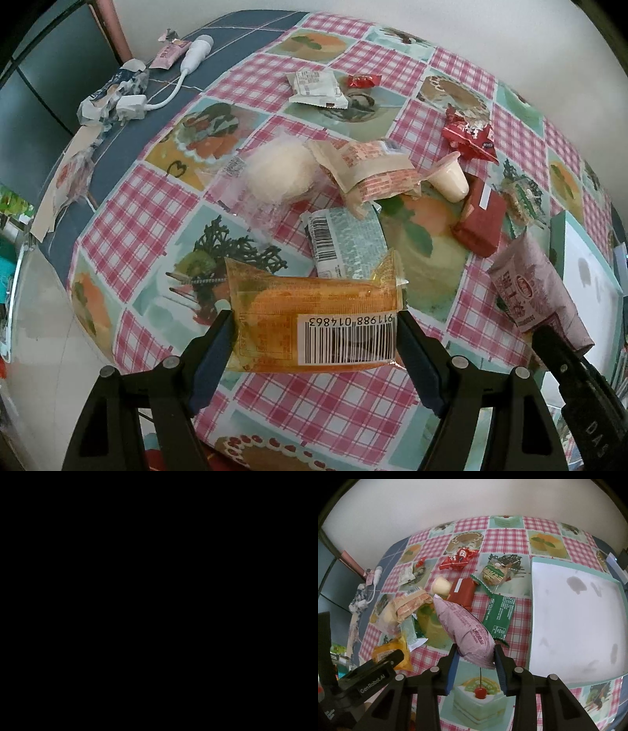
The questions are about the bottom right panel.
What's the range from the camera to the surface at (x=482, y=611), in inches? Somewhere near 8.5in.
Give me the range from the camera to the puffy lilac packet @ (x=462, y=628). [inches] I'd say 4.0in.
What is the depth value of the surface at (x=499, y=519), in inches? Roughly 12.0in from the viewpoint.
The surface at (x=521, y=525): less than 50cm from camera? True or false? True
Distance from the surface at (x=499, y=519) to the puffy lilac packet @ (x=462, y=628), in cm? 40.7cm or so.
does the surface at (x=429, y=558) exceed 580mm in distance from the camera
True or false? False
